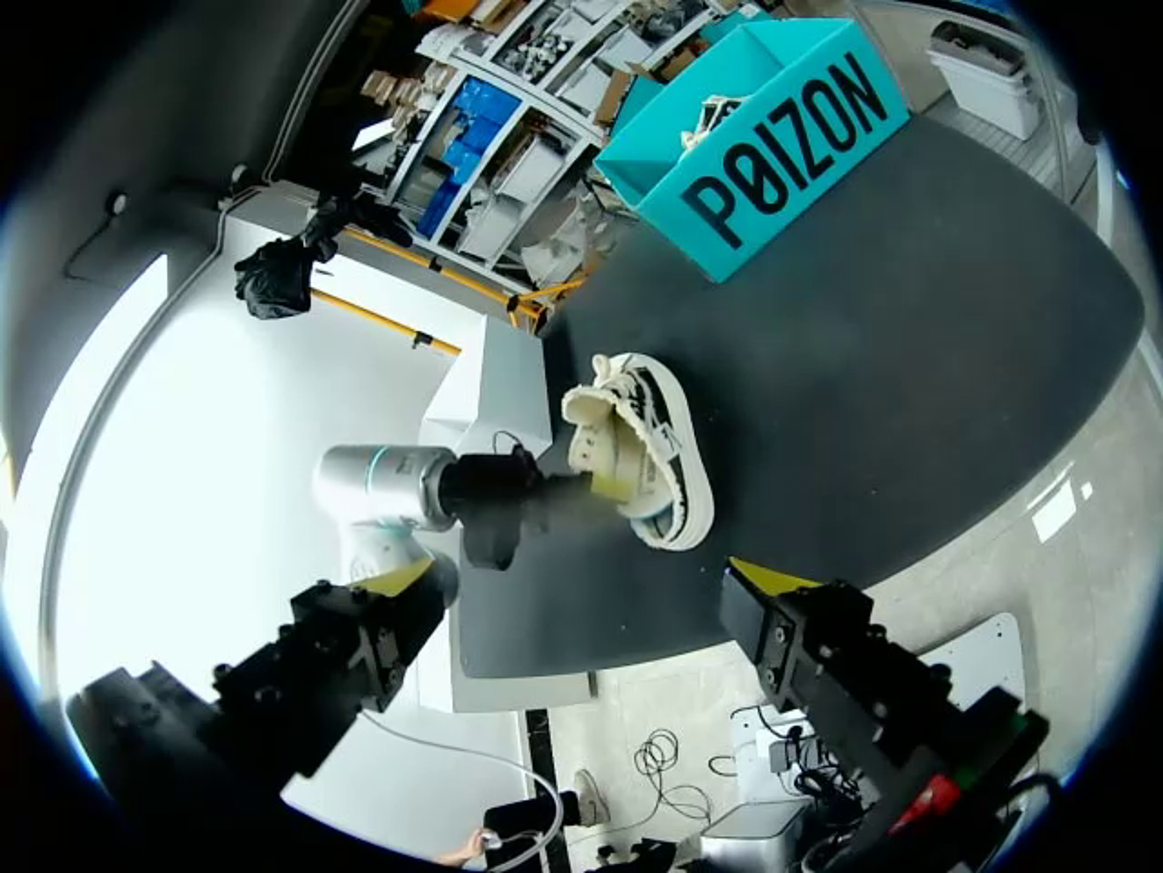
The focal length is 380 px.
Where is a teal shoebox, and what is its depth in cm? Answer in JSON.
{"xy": [796, 140], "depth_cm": 27.6}
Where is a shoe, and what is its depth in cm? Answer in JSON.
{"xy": [673, 519], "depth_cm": 33.4}
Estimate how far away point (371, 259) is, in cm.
193.1
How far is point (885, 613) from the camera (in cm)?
63.4
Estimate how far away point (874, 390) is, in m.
0.255
